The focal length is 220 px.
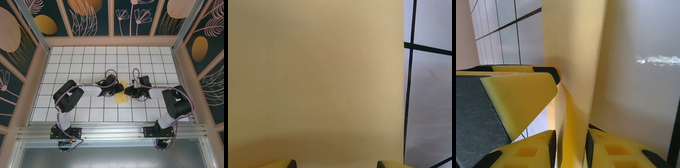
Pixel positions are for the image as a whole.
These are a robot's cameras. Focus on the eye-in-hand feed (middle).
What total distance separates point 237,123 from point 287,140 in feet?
0.075

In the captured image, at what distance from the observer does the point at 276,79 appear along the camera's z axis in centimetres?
8.8

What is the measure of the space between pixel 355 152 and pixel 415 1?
0.107 metres

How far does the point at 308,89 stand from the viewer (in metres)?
0.098

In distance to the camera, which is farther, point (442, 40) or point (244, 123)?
point (442, 40)

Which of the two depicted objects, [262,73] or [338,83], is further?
[338,83]

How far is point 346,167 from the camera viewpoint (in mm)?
116

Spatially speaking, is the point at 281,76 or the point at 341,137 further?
the point at 341,137

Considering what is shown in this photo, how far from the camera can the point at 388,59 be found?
0.438 feet

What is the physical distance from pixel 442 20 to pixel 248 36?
6.01 inches

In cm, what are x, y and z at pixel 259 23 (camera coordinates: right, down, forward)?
(-3.1, -2.3, 8.2)

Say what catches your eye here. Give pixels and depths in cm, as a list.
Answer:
- flat paper (302, 69): 9.5 cm

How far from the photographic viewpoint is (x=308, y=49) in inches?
3.80

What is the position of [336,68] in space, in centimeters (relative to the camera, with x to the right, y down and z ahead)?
(-0.2, -0.8, 10.7)

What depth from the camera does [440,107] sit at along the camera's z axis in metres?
0.185

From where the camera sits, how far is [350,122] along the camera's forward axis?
0.116 m

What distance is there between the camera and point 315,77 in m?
0.100
